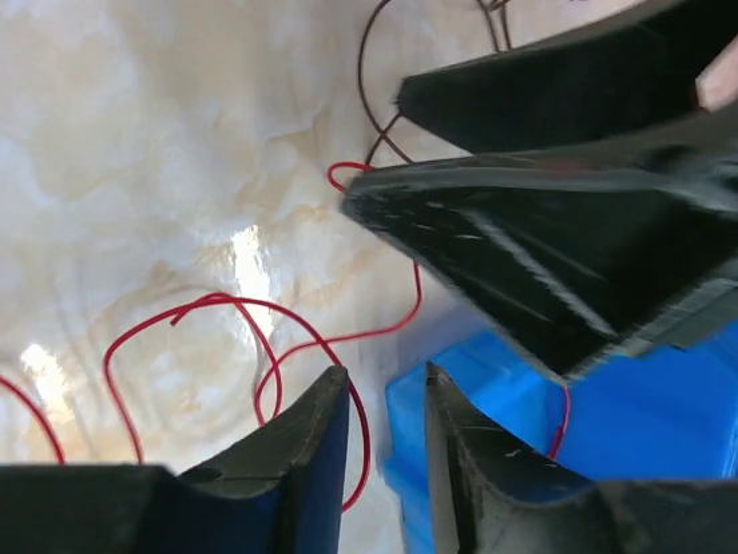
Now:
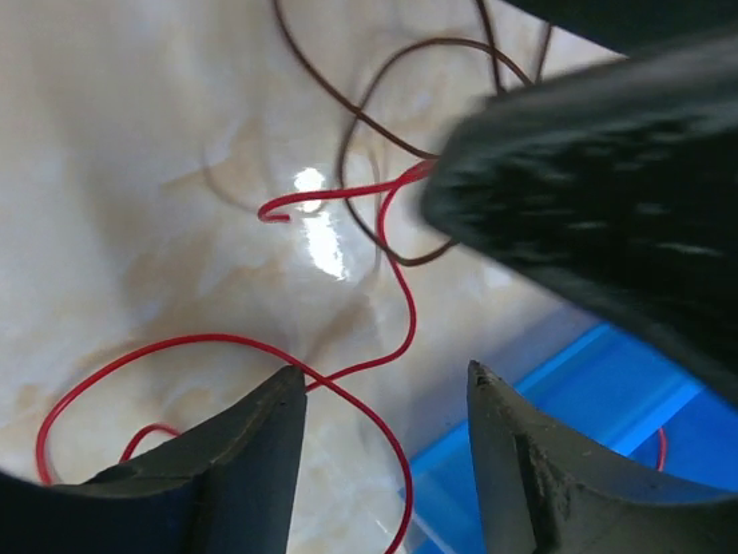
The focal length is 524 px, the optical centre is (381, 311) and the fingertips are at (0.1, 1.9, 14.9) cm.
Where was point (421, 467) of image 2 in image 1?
[394, 387]
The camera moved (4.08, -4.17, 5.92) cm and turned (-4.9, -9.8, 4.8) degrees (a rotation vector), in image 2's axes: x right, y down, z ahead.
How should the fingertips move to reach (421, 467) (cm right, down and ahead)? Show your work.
Match in image 1: (394, 387)
Lens distortion: small
With the camera's turn undone = (394, 387) rotated by (4.9, 9.8, -4.8) degrees = (489, 338)
Disparity in y = 338 − 467 = -129 px
Pixels from centre = 338 − 311 = 27 px
Depth = (focal length × move down − pixels from centre × move ahead) / disparity = (524 × (-4.17) − 27 × 5.92) / (-129) = (-2185.08 − 159.84) / (-129) = -2344.92 / (-129) = 18.2 cm
Right of the camera = (x − centre x) × depth / focal length = (421 − 381) × 18.2 / 524 = 1.4 cm
Down from the camera = (y − centre y) × depth / focal length = (467 − 311) × 18.2 / 524 = 5.4 cm
From the fingertips = (right, down, depth) − fingertips = (1.4, 5.4, 18.2) − (0.1, 1.9, 14.9) = (1.3, 3.5, 3.3) cm
Would the fingertips close on that exact spot? no
